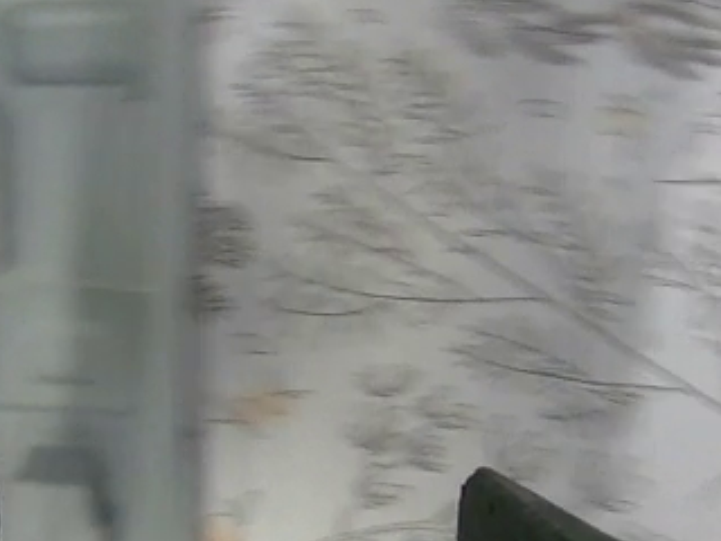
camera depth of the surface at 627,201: 8.7 in
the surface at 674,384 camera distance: 8.7 in
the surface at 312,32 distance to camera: 8.7 in
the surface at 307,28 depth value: 8.7 in
